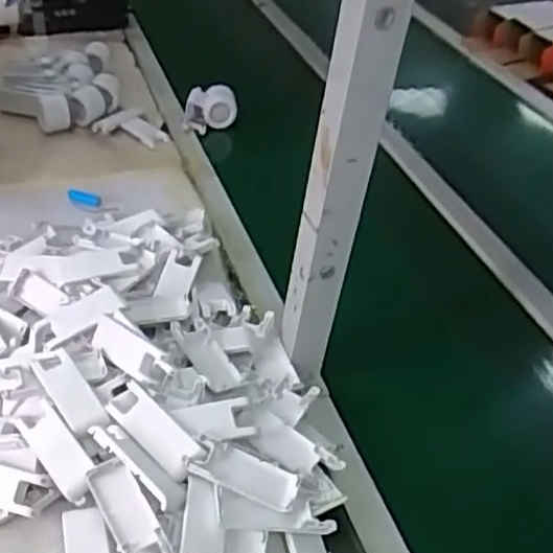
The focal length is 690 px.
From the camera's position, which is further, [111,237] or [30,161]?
[30,161]

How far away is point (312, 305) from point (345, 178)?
5.31 inches

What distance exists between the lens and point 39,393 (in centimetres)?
61.4

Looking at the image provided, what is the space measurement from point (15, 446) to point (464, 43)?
4.492ft

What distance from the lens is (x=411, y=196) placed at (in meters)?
1.085

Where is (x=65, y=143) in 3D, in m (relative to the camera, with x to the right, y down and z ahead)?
(-0.356, -0.218, 1.145)

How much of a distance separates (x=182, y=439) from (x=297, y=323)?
0.635 ft

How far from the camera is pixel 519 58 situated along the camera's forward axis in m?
1.630

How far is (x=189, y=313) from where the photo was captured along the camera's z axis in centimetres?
76.0

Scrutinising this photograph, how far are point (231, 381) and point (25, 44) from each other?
39.58 inches

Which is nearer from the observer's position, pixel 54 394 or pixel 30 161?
pixel 54 394

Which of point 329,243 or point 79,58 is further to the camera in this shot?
point 79,58

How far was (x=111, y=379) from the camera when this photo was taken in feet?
2.100

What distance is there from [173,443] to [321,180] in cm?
26.9

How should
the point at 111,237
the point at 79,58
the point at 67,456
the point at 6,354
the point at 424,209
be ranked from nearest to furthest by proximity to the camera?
the point at 67,456 < the point at 6,354 < the point at 111,237 < the point at 424,209 < the point at 79,58

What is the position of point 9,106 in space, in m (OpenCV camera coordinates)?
(-0.459, -0.288, 1.168)

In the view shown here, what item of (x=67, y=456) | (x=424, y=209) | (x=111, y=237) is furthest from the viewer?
(x=424, y=209)

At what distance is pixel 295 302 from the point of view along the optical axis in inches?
28.26

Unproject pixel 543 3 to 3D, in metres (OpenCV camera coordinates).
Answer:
(0.551, -0.572, 1.755)

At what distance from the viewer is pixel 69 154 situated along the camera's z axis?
3.668ft

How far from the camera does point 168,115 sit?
1243mm

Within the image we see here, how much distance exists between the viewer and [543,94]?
155.7cm

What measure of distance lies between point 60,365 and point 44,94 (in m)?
0.691
